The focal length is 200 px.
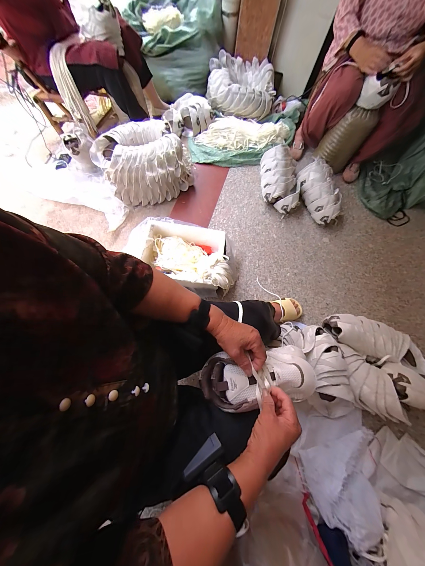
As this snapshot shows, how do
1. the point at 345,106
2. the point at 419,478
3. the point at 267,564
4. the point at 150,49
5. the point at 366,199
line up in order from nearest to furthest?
the point at 267,564, the point at 419,478, the point at 345,106, the point at 366,199, the point at 150,49

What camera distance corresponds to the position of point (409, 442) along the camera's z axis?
2.477 feet

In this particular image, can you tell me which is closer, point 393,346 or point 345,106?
point 393,346

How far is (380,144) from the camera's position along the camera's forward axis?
1029mm

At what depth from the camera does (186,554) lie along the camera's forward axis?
21.1cm

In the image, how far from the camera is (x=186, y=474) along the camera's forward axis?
294 millimetres

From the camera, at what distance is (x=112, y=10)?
113.1cm

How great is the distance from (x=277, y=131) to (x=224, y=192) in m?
0.510

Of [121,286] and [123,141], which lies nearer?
[121,286]

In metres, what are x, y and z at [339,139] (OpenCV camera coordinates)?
(0.670, -0.760, 1.037)

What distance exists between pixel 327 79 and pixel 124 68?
1.137m

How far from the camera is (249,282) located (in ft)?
3.114

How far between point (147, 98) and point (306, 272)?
5.854ft

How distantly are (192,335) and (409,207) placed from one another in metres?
1.528

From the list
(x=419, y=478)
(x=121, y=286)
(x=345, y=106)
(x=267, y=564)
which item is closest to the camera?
(x=121, y=286)

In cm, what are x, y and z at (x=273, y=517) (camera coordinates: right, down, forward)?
(17.4, 66.9, 55.8)

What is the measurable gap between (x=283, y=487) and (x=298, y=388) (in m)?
0.527

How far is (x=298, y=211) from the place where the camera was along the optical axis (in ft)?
3.641

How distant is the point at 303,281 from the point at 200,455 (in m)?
0.855

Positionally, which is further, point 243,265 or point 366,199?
point 366,199

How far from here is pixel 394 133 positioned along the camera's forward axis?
97.2 centimetres

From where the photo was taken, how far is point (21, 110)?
133.5 cm

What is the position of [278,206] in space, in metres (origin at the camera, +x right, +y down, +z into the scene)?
(0.354, -0.410, 1.044)
